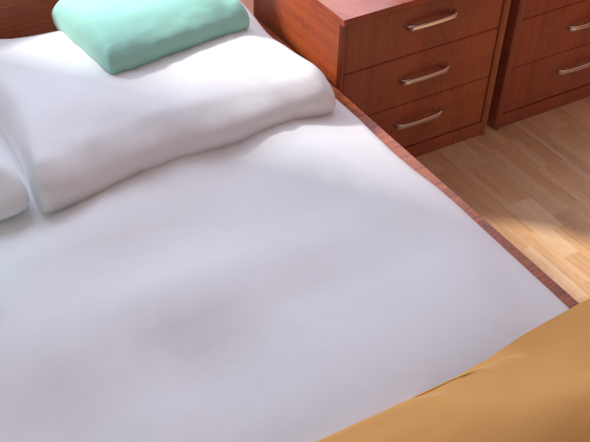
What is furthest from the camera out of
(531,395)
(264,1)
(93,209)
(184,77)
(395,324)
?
(264,1)

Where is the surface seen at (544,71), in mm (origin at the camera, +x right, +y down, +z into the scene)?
(589, -355, 2286)

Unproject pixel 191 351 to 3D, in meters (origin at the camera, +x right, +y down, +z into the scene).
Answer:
(-0.15, 0.19, 1.35)

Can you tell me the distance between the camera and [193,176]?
5.40ft

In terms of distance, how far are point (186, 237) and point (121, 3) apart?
551 mm

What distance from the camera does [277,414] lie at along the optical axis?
4.09 ft

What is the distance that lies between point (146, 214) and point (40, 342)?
33 centimetres

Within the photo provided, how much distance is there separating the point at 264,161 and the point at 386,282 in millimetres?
356

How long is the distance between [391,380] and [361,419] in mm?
83

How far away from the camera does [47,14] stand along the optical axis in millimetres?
2004

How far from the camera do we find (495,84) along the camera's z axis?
2253 mm

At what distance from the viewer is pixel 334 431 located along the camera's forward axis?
4.02ft

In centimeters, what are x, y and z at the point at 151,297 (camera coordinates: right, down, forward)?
(-22, 12, 139)

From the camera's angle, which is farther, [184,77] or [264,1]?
[264,1]

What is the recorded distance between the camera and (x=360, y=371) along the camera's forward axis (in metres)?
1.31

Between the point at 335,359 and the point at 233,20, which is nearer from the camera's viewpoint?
the point at 335,359

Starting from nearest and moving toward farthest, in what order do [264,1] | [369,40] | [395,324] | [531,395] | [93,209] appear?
[531,395], [395,324], [93,209], [369,40], [264,1]

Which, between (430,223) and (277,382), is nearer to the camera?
(277,382)

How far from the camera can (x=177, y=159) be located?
1.67 m

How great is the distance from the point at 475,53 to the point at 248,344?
3.46 feet

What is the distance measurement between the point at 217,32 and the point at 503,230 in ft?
2.43

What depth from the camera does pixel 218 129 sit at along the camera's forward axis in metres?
1.68

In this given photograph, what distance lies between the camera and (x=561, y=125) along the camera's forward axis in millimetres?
2333
